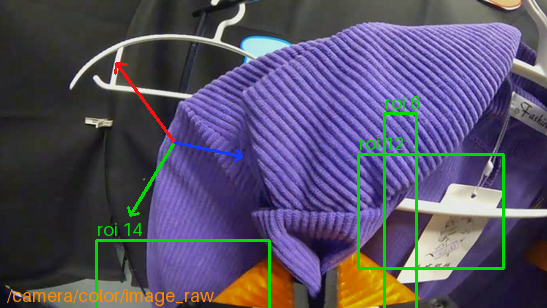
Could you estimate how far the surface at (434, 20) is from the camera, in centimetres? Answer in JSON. {"value_cm": 46.5}
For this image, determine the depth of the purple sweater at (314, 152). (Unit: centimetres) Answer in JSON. {"value_cm": 7.8}
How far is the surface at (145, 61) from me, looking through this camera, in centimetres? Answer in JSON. {"value_cm": 80.7}
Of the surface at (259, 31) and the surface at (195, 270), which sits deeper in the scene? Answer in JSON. {"value": "surface at (259, 31)"}
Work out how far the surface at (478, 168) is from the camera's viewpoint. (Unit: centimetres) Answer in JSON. {"value_cm": 11.1}
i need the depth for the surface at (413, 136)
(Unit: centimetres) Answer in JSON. {"value_cm": 6.7}
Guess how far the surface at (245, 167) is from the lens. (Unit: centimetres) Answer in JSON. {"value_cm": 9.6}
